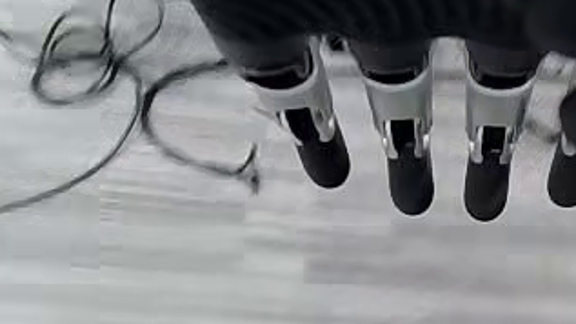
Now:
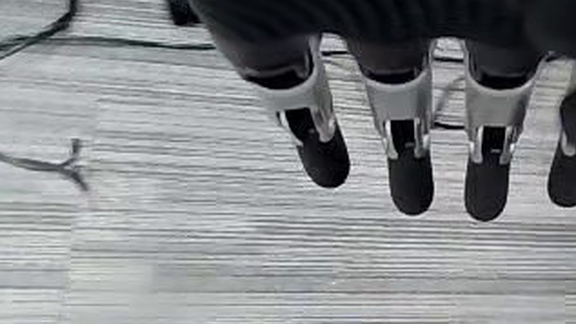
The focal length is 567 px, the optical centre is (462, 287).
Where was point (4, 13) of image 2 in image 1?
[192, 43]
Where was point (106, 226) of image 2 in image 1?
[270, 224]
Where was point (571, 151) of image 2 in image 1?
on the gripper
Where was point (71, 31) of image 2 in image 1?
hidden
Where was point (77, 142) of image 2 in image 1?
[248, 152]
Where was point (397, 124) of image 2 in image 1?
on the gripper
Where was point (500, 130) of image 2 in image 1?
on the gripper
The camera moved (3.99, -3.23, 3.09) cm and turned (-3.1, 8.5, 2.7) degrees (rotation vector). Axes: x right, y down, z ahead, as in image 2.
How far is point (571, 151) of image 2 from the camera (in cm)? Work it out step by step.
In image 1: it moves with the camera, so can't triangulate
Estimated depth ≈ 15.3 cm
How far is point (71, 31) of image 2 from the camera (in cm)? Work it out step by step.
In image 1: hidden, so can't triangulate
Estimated depth ≈ 63.8 cm
